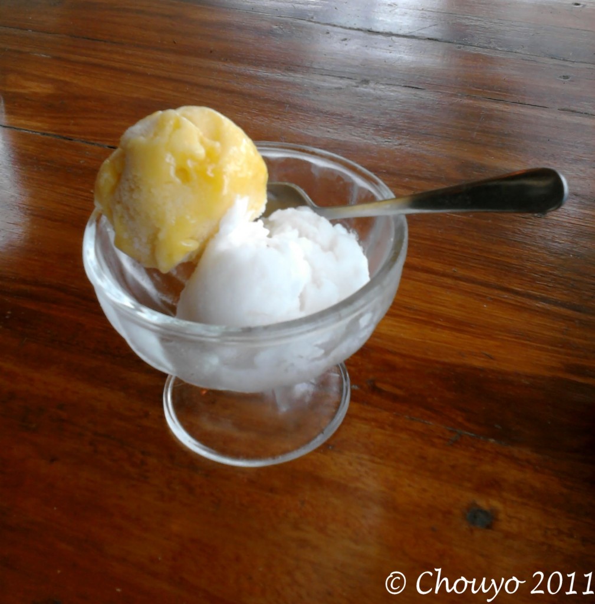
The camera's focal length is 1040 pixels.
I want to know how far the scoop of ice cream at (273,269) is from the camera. 12.6 inches
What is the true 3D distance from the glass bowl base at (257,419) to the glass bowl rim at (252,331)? 2.5 inches
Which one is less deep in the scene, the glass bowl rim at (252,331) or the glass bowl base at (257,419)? the glass bowl rim
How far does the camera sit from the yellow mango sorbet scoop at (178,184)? 12.5 inches
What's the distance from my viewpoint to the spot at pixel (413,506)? 12.7 inches
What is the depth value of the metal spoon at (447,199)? 13.0 inches
